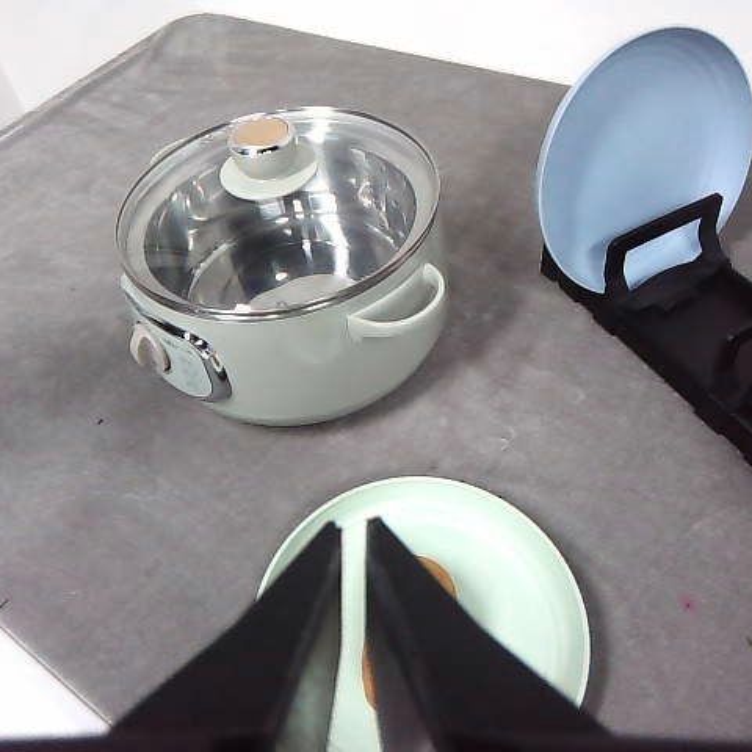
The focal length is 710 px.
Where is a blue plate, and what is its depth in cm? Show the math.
Pixel: (654, 132)
Edge pixels: (538, 207), (751, 93)
Size in the image = √((751 - 538)² + (207 - 93)²) = 242 px
Actual size ≈ 19.3 cm
Depth = focal length · actual size / size in the image = 710 · 19.3 / 242 = 56.6 cm
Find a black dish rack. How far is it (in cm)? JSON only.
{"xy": [691, 340], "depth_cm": 55.6}
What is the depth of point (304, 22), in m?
0.993
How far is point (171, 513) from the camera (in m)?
0.523
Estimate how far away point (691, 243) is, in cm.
58.7
